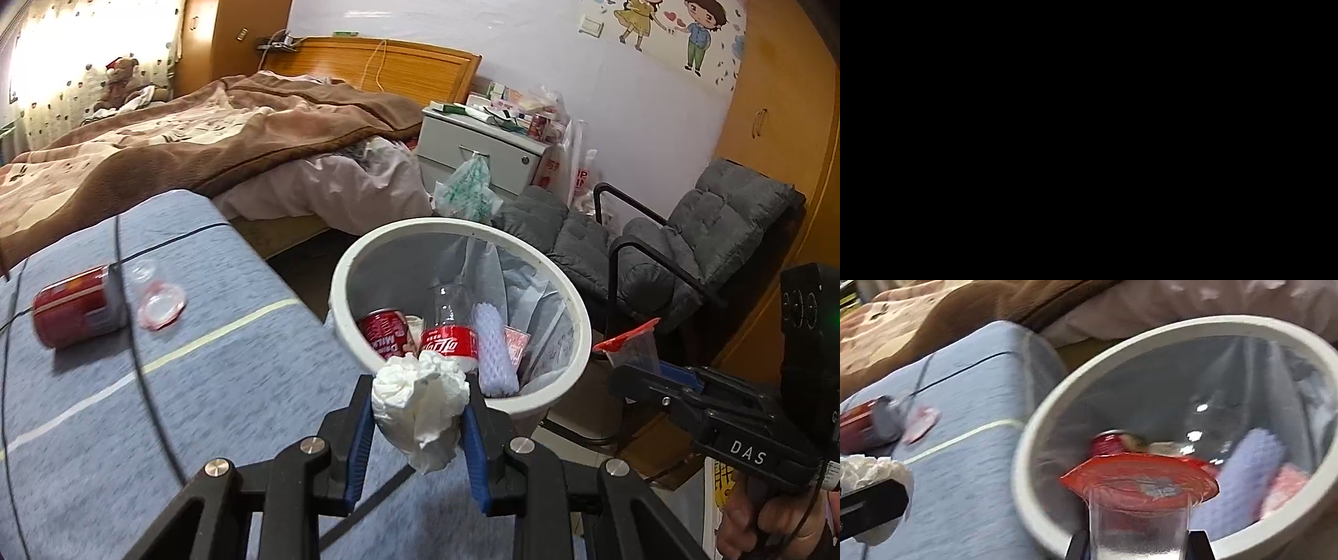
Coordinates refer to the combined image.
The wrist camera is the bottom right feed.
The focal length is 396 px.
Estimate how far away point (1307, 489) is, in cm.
17.9
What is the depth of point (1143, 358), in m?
0.351
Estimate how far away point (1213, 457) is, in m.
0.295
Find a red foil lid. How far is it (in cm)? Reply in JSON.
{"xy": [1119, 479], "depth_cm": 11.5}
